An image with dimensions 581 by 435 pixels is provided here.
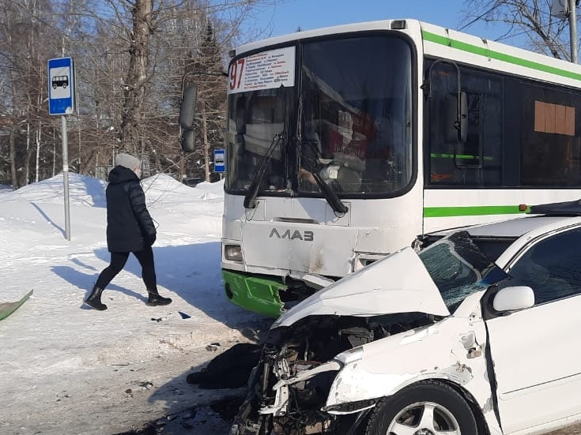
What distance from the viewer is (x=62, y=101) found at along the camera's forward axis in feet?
38.6

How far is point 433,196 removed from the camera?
21.3 feet

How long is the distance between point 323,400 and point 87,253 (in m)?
9.08

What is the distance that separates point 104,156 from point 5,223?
7.20 metres

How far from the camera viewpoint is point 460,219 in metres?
6.76

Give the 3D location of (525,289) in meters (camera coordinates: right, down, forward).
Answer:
(1.35, 0.41, 3.90)

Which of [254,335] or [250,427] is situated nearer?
[250,427]

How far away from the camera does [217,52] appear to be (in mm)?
19233

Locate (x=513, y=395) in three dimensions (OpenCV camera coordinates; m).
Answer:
(1.29, 1.03, 3.92)

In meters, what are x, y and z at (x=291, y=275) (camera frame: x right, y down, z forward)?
(0.01, 0.58, 6.97)

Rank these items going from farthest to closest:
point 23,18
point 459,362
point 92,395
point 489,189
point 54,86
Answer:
point 23,18
point 54,86
point 489,189
point 92,395
point 459,362

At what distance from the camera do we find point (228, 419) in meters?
5.20

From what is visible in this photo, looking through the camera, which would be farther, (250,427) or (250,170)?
(250,170)

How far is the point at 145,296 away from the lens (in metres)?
9.57

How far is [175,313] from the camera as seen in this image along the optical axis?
8.74m

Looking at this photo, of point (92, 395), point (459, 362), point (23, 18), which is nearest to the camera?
point (459, 362)

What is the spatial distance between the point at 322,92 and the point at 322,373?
366cm

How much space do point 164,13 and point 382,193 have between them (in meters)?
12.4

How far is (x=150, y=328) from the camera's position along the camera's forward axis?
7922 millimetres

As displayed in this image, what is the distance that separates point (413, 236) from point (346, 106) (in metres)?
1.38

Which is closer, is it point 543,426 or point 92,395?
point 543,426

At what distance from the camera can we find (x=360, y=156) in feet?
21.4

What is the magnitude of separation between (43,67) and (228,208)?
2458cm
